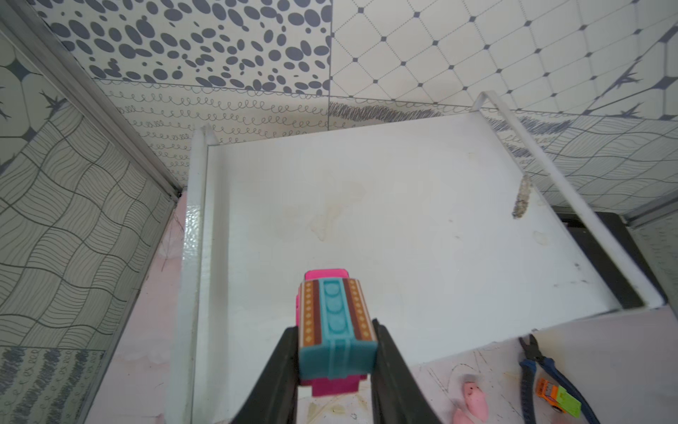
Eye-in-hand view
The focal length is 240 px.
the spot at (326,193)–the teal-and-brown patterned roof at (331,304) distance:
0.127 metres
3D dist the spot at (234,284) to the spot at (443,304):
0.146 metres
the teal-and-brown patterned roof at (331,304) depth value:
0.086 metres
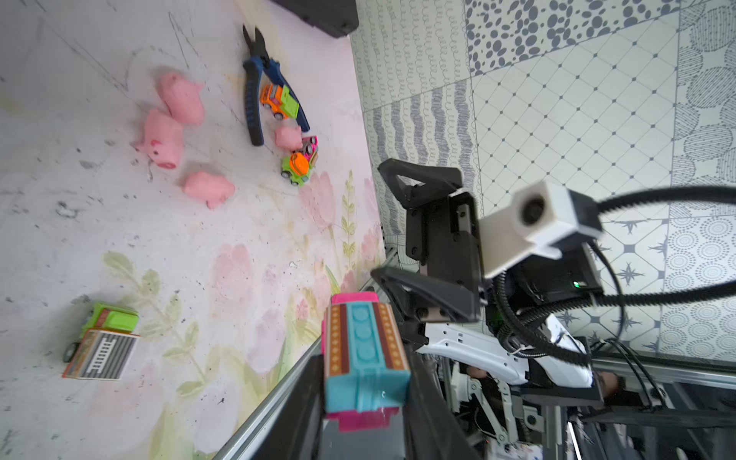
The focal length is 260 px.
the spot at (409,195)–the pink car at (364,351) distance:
0.204 metres
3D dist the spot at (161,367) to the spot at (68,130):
0.204 metres
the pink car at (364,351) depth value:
0.079 metres
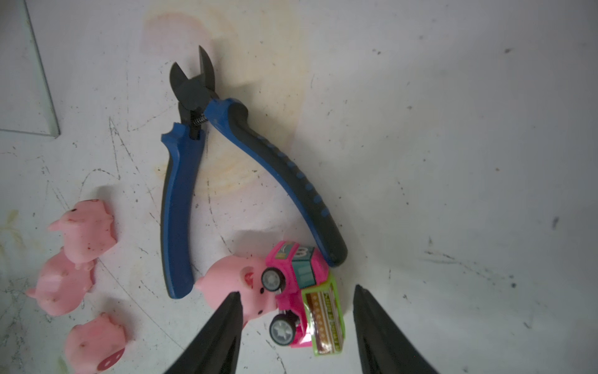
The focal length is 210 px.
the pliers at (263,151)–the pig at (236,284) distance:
0.069 metres
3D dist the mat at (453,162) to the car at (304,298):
0.095 metres
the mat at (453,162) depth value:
0.102 metres
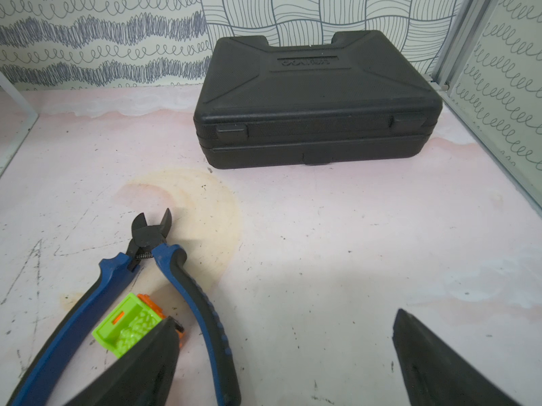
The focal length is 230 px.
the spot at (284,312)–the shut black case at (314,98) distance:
0.170 metres
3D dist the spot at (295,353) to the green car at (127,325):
0.101 metres
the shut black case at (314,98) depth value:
0.206 metres
